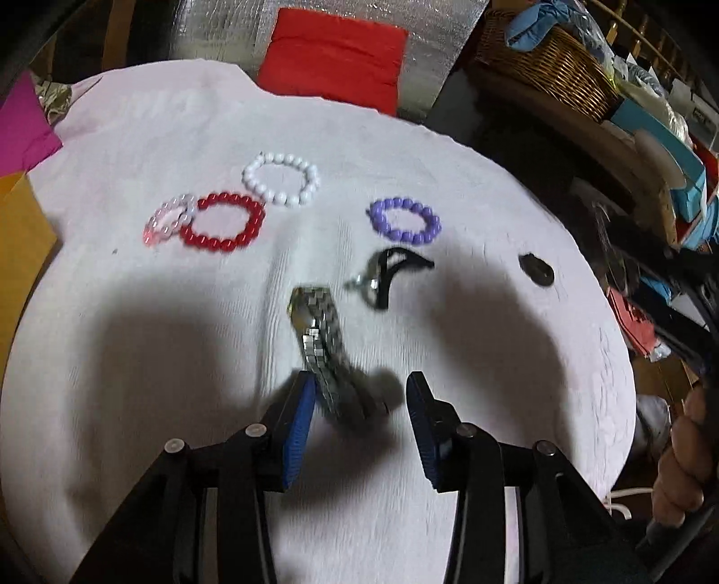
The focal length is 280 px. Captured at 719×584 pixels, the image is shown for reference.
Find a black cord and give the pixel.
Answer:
(396, 269)

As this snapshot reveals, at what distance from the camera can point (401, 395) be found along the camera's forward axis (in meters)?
0.131

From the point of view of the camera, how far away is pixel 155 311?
11.6cm

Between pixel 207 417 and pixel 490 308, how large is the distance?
19.4 centimetres

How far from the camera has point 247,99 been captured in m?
0.343

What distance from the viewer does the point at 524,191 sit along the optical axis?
0.473 metres

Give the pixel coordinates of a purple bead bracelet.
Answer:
(404,220)

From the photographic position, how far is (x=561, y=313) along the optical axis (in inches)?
9.39

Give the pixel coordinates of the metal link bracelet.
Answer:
(321,332)

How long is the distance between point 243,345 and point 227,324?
0.58 inches

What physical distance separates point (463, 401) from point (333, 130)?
1.155 feet

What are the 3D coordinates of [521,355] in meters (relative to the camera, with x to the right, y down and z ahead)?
(0.119, 0.034, 0.175)

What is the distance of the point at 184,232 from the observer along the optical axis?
0.480ft

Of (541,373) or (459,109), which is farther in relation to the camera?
(459,109)

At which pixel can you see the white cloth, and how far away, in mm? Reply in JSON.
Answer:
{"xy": [134, 359], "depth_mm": 99}

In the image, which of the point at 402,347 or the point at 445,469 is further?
the point at 402,347

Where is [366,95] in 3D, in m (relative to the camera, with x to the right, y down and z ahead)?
(0.019, -0.568, 0.576)

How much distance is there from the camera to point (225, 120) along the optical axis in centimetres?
26.6

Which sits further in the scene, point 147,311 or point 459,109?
point 459,109

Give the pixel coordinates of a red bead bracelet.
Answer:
[223, 220]

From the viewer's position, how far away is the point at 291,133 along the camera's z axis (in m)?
0.273

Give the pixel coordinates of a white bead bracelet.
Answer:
(281, 179)

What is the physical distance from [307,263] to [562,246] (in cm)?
43.3
